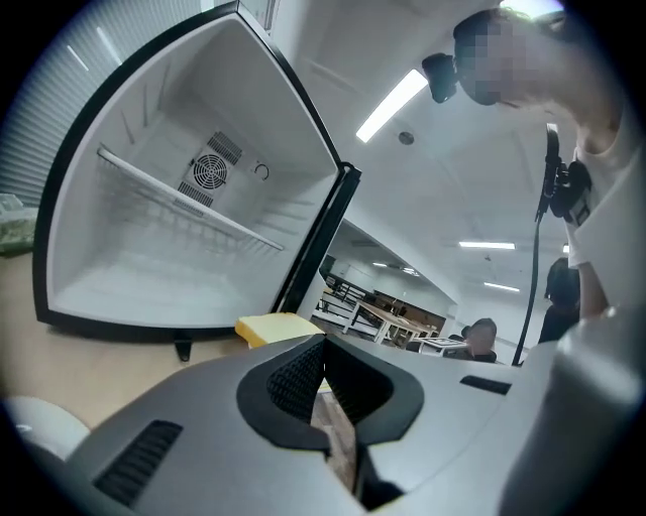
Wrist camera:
Depth-wise, of the spot at (x=388, y=137) and the spot at (x=342, y=263), the nearer is the spot at (x=388, y=137).
The range from the camera to the spot at (x=203, y=208) is 0.6 feet.
A straight line from the spot at (x=342, y=263) to the spot at (x=361, y=223) would be 5.7 feet long.
Along the camera's viewing axis, the spot at (x=406, y=244) is 12.1 feet out.
Depth-wise, of the spot at (x=361, y=223) and the spot at (x=349, y=237), the nearer is the spot at (x=361, y=223).
